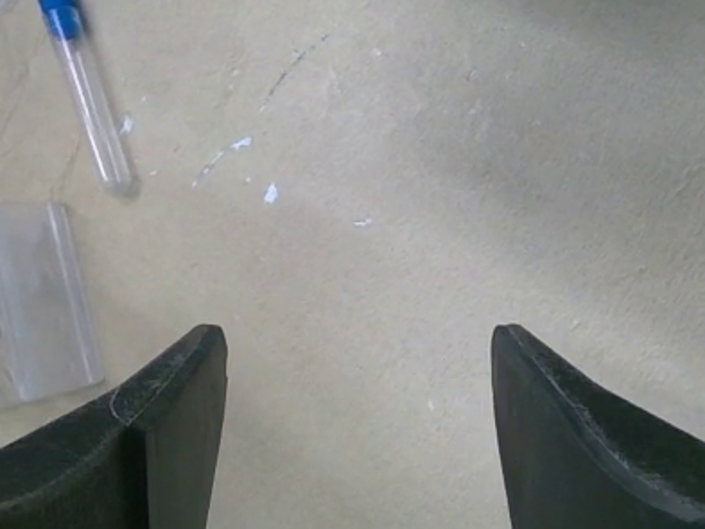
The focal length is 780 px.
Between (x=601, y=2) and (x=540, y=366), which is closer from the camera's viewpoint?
(x=540, y=366)

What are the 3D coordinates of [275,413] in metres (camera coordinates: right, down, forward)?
(-0.028, 0.053, 0.280)

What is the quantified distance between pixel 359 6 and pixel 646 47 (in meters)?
0.092

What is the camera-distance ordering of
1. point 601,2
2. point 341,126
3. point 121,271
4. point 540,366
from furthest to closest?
point 121,271 > point 341,126 > point 601,2 > point 540,366

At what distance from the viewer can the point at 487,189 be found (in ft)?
0.784

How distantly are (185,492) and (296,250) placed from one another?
0.529 feet

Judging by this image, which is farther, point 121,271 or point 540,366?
point 121,271

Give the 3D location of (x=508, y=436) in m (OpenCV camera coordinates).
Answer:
(0.027, 0.029, 0.132)

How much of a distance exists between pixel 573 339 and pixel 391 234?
66mm

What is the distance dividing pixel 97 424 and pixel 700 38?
188mm

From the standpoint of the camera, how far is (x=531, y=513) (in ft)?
0.370

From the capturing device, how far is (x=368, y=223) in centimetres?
25.8

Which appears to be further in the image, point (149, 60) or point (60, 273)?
point (60, 273)

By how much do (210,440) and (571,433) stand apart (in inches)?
2.60

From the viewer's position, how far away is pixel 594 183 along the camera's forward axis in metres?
0.224

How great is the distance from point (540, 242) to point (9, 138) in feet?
0.757

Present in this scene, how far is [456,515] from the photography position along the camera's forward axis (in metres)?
0.250

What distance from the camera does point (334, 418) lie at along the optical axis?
0.269 metres

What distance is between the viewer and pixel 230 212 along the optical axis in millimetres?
283

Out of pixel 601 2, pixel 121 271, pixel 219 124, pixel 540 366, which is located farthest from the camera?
pixel 121 271

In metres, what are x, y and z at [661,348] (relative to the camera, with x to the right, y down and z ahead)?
(0.087, 0.024, 0.219)

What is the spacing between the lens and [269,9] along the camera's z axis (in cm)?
27.0

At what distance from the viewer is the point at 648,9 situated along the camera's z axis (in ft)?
0.704
